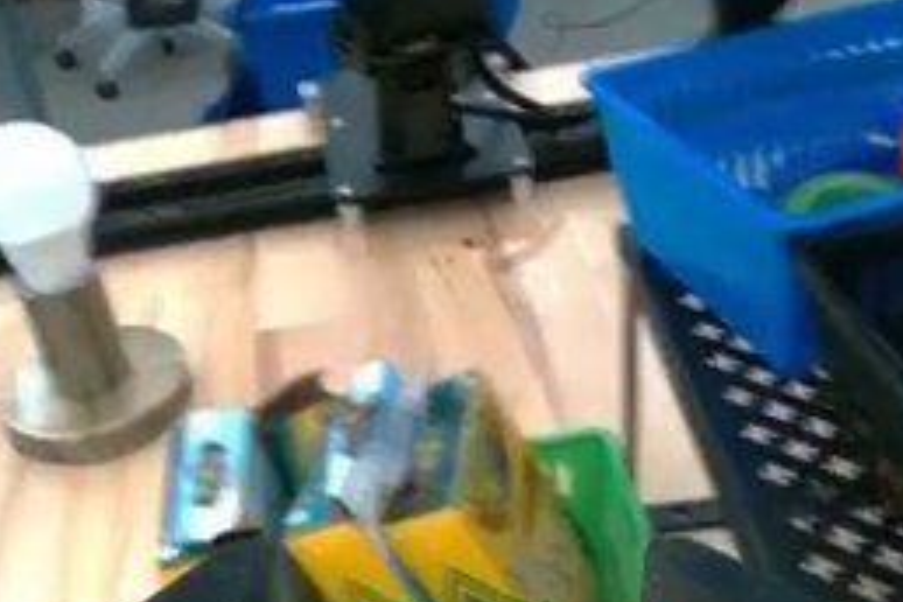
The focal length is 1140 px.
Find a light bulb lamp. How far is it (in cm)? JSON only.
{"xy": [103, 390], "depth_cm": 56.7}
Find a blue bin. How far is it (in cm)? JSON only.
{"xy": [757, 110], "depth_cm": 41.4}
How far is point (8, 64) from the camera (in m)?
2.217
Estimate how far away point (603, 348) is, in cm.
56.3
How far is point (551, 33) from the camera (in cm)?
319.5
